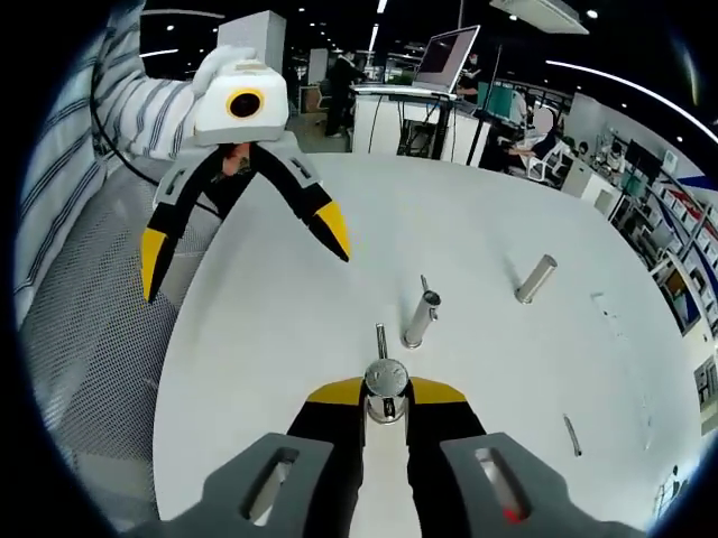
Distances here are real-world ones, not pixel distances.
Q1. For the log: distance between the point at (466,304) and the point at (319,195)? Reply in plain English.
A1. Somewhere around 181 mm.

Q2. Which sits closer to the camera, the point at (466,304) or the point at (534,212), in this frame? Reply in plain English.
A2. I'd say the point at (466,304).

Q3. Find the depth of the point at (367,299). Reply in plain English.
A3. 231 mm, roughly.

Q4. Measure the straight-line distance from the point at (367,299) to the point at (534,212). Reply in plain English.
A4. Close to 449 mm.

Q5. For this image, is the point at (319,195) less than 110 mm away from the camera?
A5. no

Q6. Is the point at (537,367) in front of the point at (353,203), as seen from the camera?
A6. yes

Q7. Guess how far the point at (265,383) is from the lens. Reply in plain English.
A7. Roughly 162 mm.

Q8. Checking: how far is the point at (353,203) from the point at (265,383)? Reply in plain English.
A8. Roughly 278 mm in a straight line.

